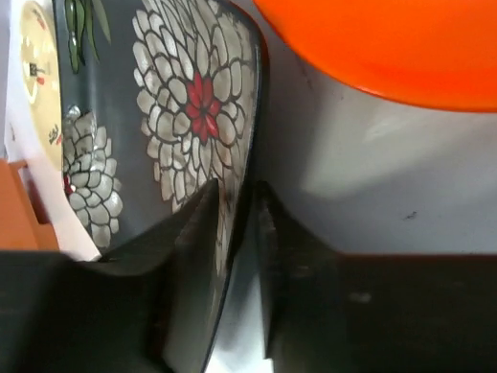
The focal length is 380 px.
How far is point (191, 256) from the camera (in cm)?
9.0
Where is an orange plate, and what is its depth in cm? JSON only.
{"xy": [423, 9], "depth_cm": 7.9}
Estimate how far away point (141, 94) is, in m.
0.196
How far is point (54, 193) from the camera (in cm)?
47.6
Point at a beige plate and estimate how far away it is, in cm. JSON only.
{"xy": [38, 54], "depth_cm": 36.9}
